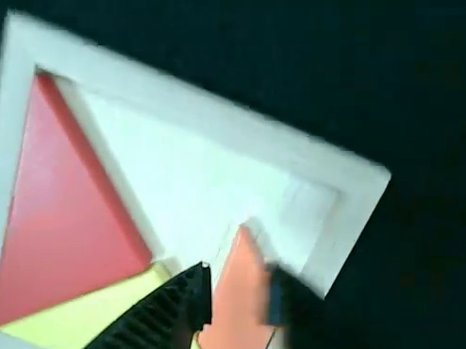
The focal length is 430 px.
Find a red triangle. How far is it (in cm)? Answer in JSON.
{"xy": [61, 208], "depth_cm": 15.1}
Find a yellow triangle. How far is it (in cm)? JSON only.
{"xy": [99, 306], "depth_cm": 16.4}
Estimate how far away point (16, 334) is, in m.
0.17
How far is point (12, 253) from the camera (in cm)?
15.8
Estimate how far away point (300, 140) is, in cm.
13.9
